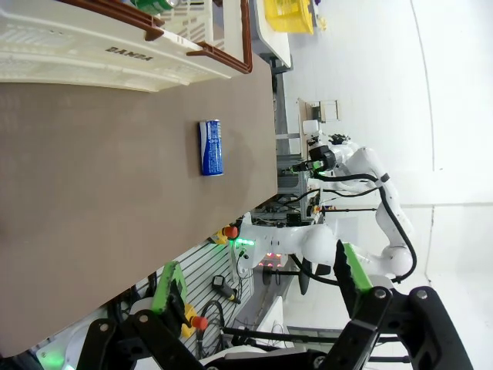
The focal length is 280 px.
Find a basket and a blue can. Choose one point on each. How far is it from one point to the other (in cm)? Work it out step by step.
Basket: pixel (288, 15), depth: about 132.0 cm
Blue can: pixel (209, 129), depth: about 64.1 cm
Gap across the image: about 87.1 cm
Depth gap = 132.0 - 64.1 = 67.9 cm
Total distance = sqrt(gap across the image^2 + depth gap^2) = sqrt(87.1^2 + 67.9^2) = 110.4 cm
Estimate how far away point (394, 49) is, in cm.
358.4
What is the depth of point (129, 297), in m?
0.59
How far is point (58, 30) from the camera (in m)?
0.16
